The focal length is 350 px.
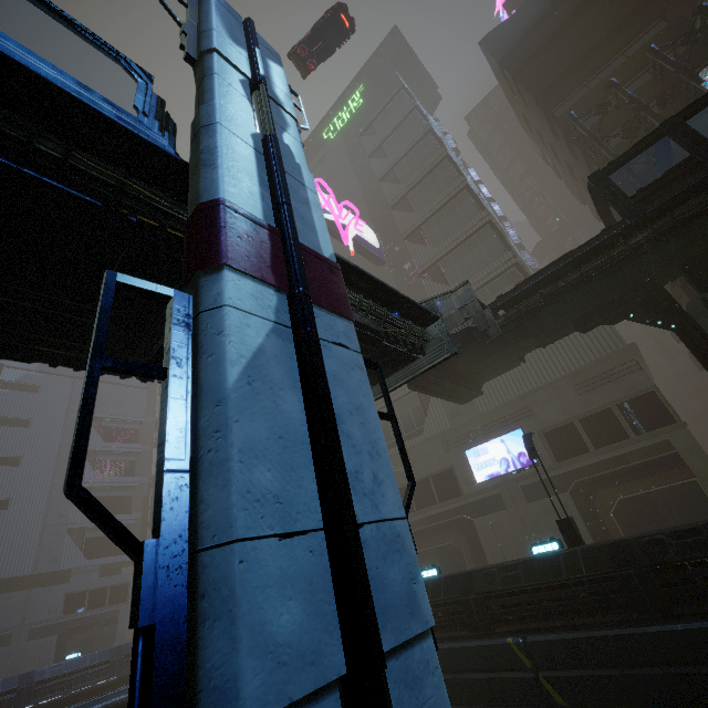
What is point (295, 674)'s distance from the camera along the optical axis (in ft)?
7.06

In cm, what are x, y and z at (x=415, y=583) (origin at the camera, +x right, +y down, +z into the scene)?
(56, 210, 324)

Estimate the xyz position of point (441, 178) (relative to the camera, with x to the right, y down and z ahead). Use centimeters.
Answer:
(1038, -2069, 4178)

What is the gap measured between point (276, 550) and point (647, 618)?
14360 mm

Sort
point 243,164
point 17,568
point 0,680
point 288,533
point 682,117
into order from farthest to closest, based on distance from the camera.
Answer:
point 17,568 > point 0,680 > point 682,117 > point 243,164 > point 288,533

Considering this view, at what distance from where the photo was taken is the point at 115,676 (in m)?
30.1

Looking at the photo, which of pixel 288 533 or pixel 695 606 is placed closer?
pixel 288 533

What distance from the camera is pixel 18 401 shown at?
55.6m

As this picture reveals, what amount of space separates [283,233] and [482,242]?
117 ft

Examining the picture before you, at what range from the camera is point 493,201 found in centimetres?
7175

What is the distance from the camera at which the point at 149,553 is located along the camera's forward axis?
219cm

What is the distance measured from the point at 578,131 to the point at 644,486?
25340 millimetres

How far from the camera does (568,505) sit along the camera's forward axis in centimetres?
2511

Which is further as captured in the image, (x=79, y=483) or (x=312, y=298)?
(x=312, y=298)

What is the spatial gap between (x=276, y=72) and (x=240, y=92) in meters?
2.85

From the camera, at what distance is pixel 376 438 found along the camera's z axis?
3.93 m

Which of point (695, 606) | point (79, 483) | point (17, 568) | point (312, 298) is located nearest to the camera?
point (79, 483)

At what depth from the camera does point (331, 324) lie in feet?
14.6

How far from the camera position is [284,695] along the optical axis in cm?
206

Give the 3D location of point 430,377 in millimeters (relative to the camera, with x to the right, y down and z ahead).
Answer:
(3930, 1216, 18094)

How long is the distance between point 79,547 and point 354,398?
69186mm

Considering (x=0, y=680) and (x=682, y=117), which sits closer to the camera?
(x=682, y=117)

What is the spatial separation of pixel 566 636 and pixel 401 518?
13.0 m
